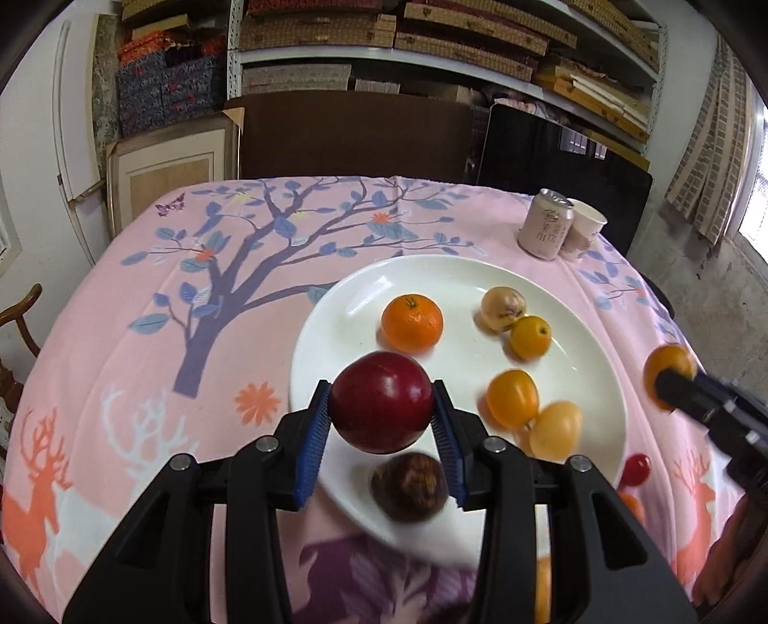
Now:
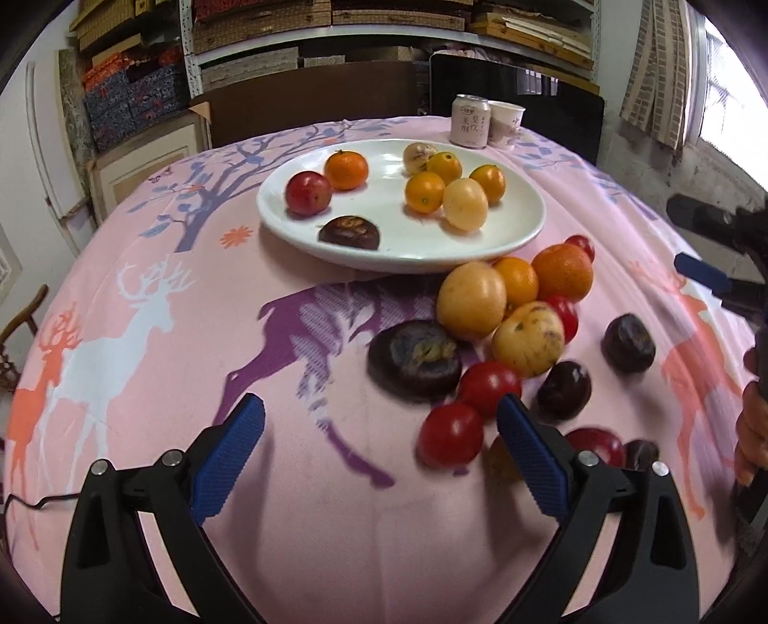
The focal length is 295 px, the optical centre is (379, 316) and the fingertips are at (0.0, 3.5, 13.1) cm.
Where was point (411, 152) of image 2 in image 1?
[497, 306]
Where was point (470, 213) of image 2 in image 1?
[557, 447]
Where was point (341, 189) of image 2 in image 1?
[404, 352]
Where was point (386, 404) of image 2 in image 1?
out of view
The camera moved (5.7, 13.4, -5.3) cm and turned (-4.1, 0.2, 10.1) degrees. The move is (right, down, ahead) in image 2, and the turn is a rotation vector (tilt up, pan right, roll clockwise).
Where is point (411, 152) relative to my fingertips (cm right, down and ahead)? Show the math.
In image 1: (497, 306)
Lens distortion: too large to triangulate
Estimated depth ≈ 28.1 cm
Right of the camera ≈ 3.5 cm
Down from the camera ≈ -17.6 cm
From the fingertips = (right, down, depth) − fingertips = (3.5, -17.6, 28.1) − (0.0, 3.5, 13.1) = (3.5, -21.1, 15.0) cm
Would closing now pinch that exact spot? no
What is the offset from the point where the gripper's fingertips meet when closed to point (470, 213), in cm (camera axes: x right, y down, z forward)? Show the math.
In image 1: (557, 447)
Lens distortion: too large to triangulate
Estimated depth ≈ 20.6 cm
Right of the camera ≈ 6.9 cm
Down from the camera ≈ -7.8 cm
From the fingertips = (right, down, depth) − fingertips = (6.9, -7.8, 20.6) − (0.0, 3.5, 13.1) = (6.9, -11.3, 7.5) cm
Would closing now pinch that exact spot? no
